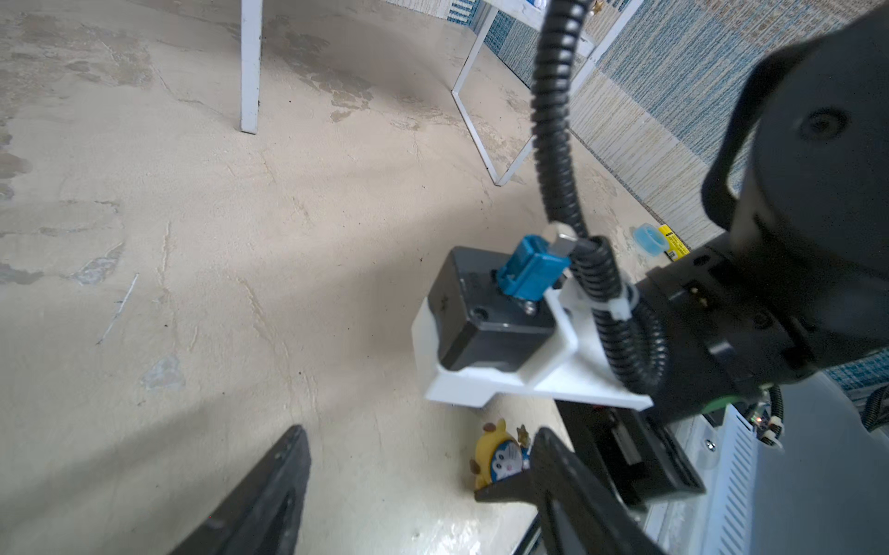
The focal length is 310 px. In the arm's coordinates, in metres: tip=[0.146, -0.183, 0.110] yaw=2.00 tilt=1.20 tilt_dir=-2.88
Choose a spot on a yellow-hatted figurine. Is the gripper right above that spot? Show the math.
Yellow-hatted figurine: at (501, 453)
Going straight down, the gripper lands at: (347, 492)
Error right in the image ≈ 0.083 m
Error up in the image ≈ 0.017 m
Image right, in the arm's axes = (cos(yaw), sin(yaw)) = (cos(2.00), sin(2.00)) = (-0.416, 0.909)
Image up, in the arm's axes = (-sin(yaw), cos(yaw)) = (-0.909, -0.416)
Move = error right · image right + error up · image up = 0.083 · (-0.416, 0.909) + 0.017 · (-0.909, -0.416) = (-0.050, 0.068) m
Goal = tip + move = (0.146, -0.183) + (-0.050, 0.068) = (0.096, -0.115) m
Length of the move = √((-0.050)² + 0.068²) = 0.084 m
Lined up (within 0.02 m)? 0.084 ≥ 0.02, so no
